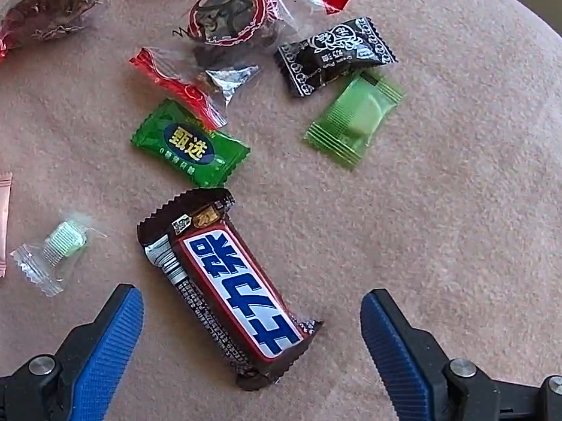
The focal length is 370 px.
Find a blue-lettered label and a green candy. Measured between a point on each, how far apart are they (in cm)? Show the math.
Blue-lettered label: at (230, 273), depth ≈ 12.6 cm
Green candy: at (171, 133), depth ≈ 14.7 cm
Offset across the image ≈ 5.8 cm
Depth offset = 14.7 - 12.6 = 2.1 cm
Distance = √(offset across the image² + depth offset²) = √(5.8² + 2.1²) = 6.2 cm
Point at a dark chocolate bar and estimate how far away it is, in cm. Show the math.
Location: (190, 238)
Edge pixels: (171, 200), (288, 367)
Size in pixels = √((288 - 171)² + (367 - 200)²) = 204 px
True size ≈ 7.7 cm
Depth = focal length · true size / size in pixels = 370 · 7.7 / 204 = 14.0 cm
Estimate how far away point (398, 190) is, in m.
0.146
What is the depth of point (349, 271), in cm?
14.1
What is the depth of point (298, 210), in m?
0.146
